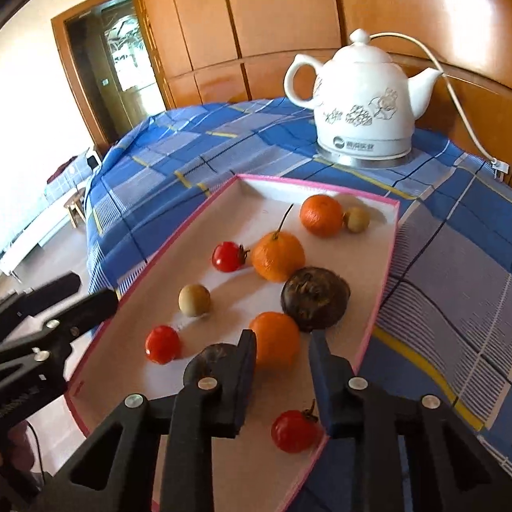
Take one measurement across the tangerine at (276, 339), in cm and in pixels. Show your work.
True span: about 3.6 cm
Endpoints: (270, 311), (282, 367)
Span in the image = sqrt((282 - 270)^2 + (367 - 311)^2) = 57 px
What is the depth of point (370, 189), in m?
0.265
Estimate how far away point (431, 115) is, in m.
0.319
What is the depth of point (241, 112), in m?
0.569
